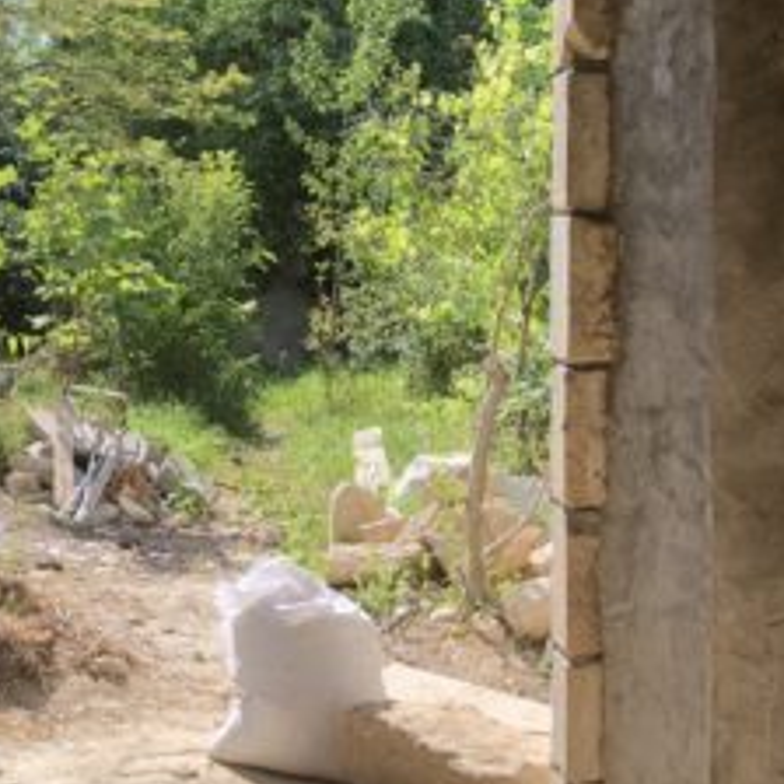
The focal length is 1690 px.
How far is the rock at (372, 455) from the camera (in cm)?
957.4
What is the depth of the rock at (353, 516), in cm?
842.2
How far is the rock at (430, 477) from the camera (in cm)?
839.1
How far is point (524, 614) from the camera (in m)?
6.65
